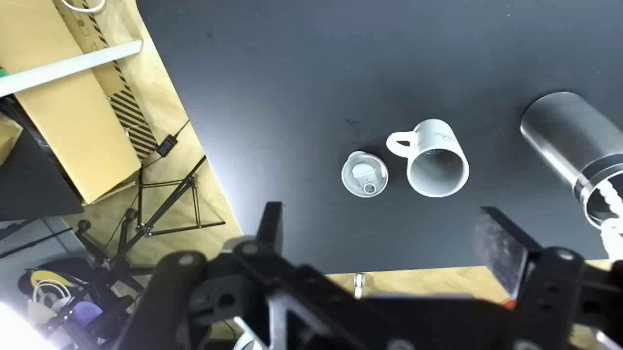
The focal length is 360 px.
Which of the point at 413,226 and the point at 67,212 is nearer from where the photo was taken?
the point at 413,226

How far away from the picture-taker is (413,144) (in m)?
0.55

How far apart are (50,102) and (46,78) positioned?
123mm

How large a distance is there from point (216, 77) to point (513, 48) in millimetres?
491

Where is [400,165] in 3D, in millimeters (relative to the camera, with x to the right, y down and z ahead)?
(163, -21, 669)

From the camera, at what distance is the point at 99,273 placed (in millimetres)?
1800

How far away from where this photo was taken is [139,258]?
2.05 m

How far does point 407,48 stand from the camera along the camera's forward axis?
563 mm

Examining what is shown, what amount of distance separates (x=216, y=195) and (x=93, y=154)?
53.3 centimetres

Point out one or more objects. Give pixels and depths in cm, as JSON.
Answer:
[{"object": "small round lid", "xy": [364, 173], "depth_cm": 67.9}]

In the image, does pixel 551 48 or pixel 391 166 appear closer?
pixel 551 48

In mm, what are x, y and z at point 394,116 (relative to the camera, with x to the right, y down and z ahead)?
(142, -106, 623)

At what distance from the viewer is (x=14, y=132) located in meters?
1.14

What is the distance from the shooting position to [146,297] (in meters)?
0.09

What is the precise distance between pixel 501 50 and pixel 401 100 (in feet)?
0.53

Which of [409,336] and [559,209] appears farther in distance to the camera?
[559,209]

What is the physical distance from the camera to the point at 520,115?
57.9 cm

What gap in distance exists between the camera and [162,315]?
0.09 metres
